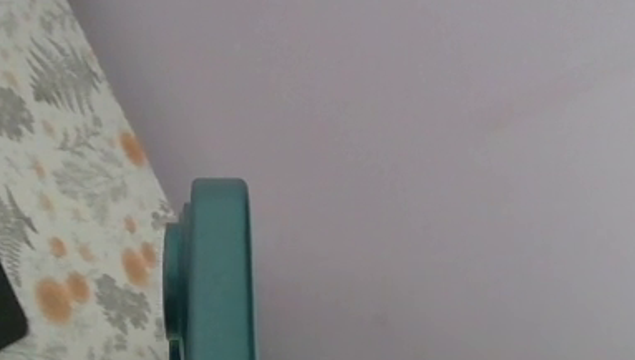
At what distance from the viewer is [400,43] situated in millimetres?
836

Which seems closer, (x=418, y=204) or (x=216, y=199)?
(x=216, y=199)

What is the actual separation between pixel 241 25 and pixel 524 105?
334 mm

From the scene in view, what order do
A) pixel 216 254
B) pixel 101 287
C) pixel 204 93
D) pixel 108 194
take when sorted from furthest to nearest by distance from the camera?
1. pixel 204 93
2. pixel 108 194
3. pixel 101 287
4. pixel 216 254

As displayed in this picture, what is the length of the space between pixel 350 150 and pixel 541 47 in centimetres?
23.1

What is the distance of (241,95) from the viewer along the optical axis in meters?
0.875

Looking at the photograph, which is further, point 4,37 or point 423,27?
point 423,27

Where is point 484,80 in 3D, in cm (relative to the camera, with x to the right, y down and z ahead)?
(17.9, -10.9, 82.6)

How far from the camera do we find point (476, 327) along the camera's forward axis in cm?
86.5

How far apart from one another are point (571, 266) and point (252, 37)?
1.460ft

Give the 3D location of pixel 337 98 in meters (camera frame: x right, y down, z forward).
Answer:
(0.020, -0.095, 0.857)

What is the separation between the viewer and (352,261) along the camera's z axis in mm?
879

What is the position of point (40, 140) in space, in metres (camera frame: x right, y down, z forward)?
(-0.262, -0.038, 0.650)

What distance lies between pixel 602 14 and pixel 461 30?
0.458ft

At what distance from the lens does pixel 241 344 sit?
0.080m

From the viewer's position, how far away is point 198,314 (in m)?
0.081

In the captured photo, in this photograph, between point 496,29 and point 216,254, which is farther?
point 496,29

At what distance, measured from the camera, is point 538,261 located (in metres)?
0.843

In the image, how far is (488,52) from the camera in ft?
2.694

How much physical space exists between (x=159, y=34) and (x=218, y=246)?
839 millimetres

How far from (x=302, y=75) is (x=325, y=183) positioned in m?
0.131

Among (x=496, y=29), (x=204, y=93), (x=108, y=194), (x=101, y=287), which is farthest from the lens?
(x=204, y=93)

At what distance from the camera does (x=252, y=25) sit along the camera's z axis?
862mm
